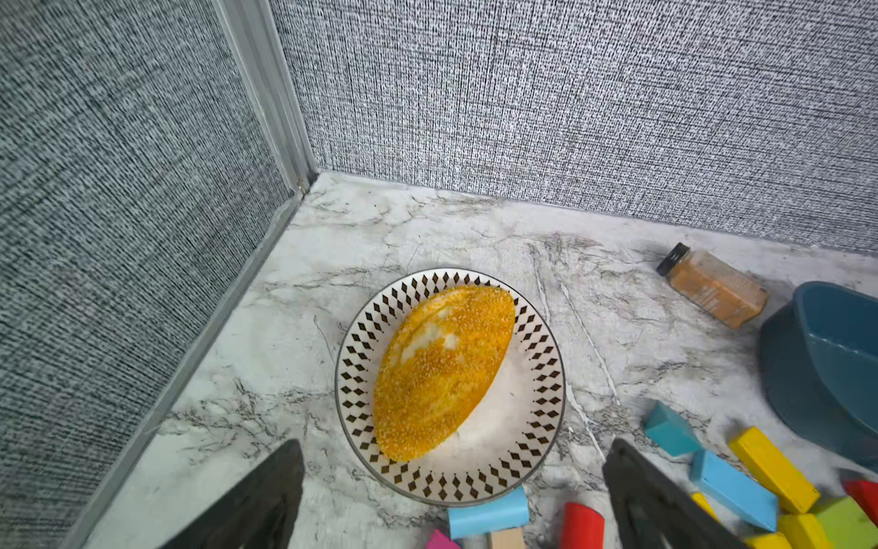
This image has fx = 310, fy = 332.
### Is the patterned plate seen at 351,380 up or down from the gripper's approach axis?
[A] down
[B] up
[A]

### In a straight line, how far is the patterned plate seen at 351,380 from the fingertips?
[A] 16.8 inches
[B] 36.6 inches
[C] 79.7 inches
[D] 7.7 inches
[D]

